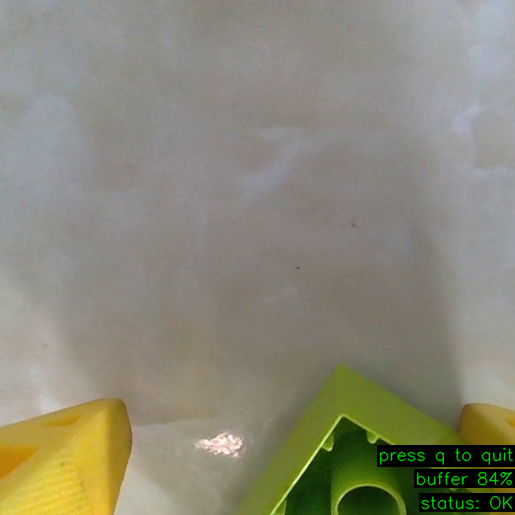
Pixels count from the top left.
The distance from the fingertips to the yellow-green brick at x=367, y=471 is 2.0 centimeters.
